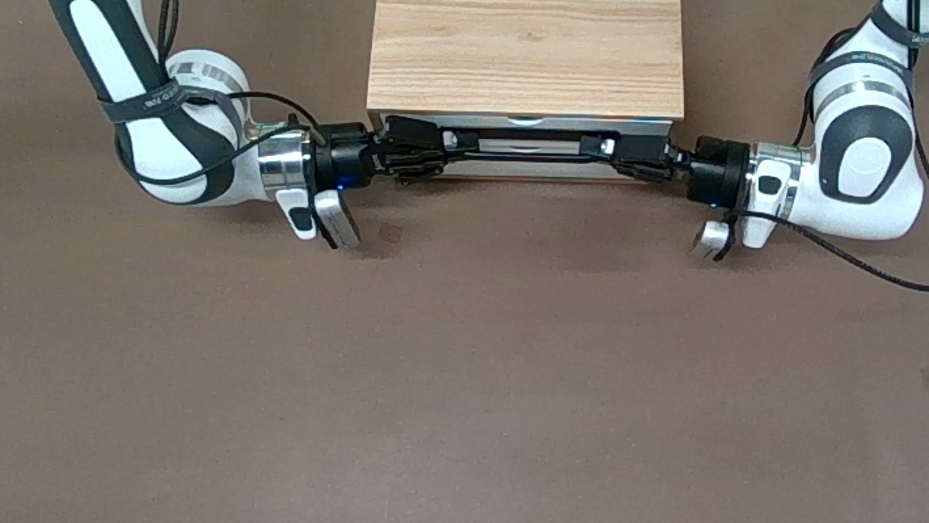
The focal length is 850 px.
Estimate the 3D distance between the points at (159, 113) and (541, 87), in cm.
39.1
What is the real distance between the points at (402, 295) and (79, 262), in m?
0.421
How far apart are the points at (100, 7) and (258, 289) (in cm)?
46.1
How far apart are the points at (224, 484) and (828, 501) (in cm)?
71.1
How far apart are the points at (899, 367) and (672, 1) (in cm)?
52.6
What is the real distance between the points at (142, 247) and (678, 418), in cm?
71.4
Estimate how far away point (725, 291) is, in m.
1.085
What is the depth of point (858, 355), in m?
1.058
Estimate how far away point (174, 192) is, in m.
0.811
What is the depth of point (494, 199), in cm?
112.8
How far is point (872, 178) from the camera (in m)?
0.849
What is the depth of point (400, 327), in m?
1.071
